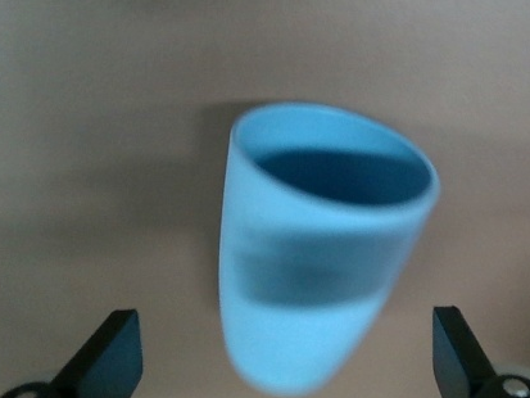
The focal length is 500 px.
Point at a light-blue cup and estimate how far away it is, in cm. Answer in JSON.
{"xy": [293, 220], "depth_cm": 16.6}
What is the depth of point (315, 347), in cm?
19.5
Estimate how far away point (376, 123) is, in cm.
21.6
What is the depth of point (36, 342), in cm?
26.0
